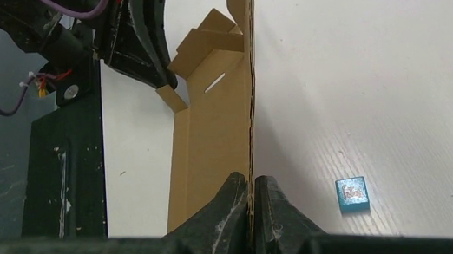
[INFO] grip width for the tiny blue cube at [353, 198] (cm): 2.8
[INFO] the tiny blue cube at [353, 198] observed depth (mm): 331
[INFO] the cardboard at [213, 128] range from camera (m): 0.364
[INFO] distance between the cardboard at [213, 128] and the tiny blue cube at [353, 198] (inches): 6.3
